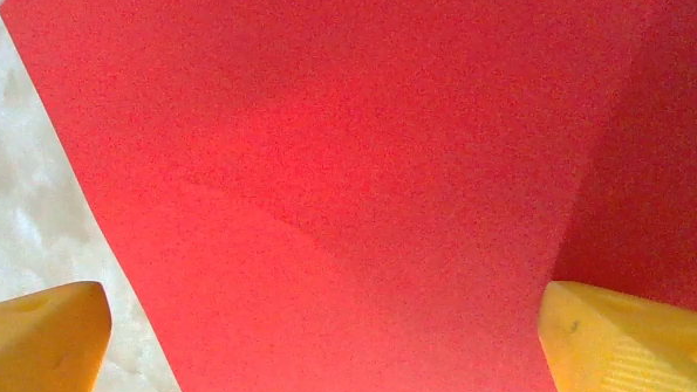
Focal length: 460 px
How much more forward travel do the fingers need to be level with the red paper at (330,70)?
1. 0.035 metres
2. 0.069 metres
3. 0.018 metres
1
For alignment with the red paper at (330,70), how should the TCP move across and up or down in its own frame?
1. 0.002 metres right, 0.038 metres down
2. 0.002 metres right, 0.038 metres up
2
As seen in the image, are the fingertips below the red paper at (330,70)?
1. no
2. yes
2
